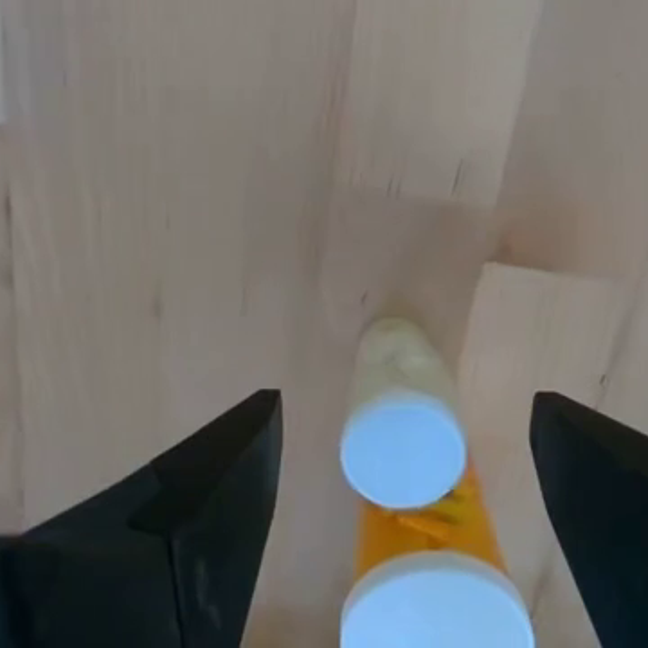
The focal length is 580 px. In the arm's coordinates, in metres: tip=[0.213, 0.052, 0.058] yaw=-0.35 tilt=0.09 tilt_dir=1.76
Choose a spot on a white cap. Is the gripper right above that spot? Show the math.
White cap: pixel (434, 600)
Where the gripper would land: (404, 381)
Offset right in the picture ≈ 0.007 m
Offset up in the picture ≈ -0.046 m
Picture right, in the arm's axes = (cos(yaw), sin(yaw)) = (cos(-0.35), sin(-0.35)) = (0.939, -0.343)
Picture up, in the arm's axes = (-sin(yaw), cos(yaw)) = (0.343, 0.939)
Move = offset right × picture right + offset up × picture up = 0.007 × (0.939, -0.343) + (-0.046) × (0.343, 0.939) = (-0.009, -0.046) m
Goal = tip + move = (0.213, 0.052) + (-0.009, -0.046) = (0.204, 0.006) m
Distance to move = √((-0.009)² + (-0.046)²) = 0.047 m
Lined up (within 0.02 m)? 0.047 ≥ 0.02, so no
